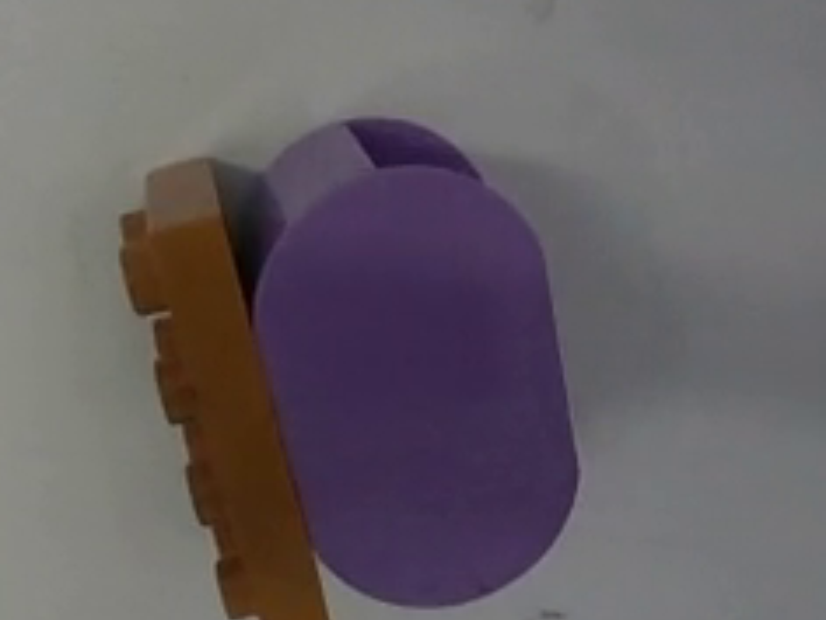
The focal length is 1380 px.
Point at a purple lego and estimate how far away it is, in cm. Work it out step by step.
Position in the image: (407, 334)
Opposite edges: (277, 414), (559, 358)
Size in the image = √((559 - 277)² + (414 - 358)²) = 288 px
True size ≈ 3.7 cm
Depth = focal length × true size / size in the image = 1380 × 3.7 / 288 = 17.7 cm
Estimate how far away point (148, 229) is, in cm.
16.8
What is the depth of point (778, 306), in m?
0.21
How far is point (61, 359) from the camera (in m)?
0.20
